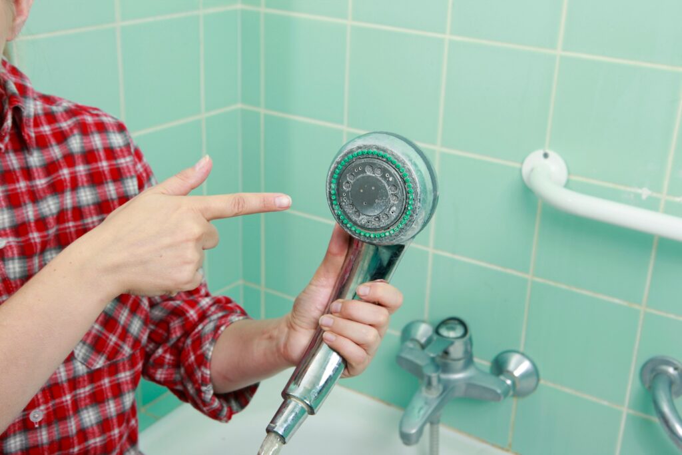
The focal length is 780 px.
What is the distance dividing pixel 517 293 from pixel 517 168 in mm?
182

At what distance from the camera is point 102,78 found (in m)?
1.04

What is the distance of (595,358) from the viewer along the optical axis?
42.2 inches

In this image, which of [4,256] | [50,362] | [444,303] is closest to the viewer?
[50,362]

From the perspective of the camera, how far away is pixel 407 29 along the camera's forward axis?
1091mm

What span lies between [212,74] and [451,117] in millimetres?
389

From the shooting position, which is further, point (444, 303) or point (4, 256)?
point (444, 303)

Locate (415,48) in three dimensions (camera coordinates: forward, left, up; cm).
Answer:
(109, -10, 25)

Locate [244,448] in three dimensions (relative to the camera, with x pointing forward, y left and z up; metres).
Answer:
(1.24, 0.15, -0.35)

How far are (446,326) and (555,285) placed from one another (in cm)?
17

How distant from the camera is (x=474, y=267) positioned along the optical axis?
1.14 meters

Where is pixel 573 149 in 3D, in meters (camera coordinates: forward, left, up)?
(1.01, -0.30, 0.10)

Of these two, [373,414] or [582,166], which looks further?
[373,414]

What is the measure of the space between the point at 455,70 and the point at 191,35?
1.31 feet

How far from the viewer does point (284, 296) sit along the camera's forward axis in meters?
1.36

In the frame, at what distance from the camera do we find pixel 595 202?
929 millimetres

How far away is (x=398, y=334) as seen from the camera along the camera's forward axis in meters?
1.24

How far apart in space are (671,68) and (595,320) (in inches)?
13.6

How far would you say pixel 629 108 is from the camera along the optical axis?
96cm

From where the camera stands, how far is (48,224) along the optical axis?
2.79ft

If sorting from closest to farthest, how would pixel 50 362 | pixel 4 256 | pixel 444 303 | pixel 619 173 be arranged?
pixel 50 362
pixel 4 256
pixel 619 173
pixel 444 303

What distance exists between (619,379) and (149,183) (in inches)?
26.6

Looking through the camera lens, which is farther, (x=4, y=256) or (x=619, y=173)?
(x=619, y=173)
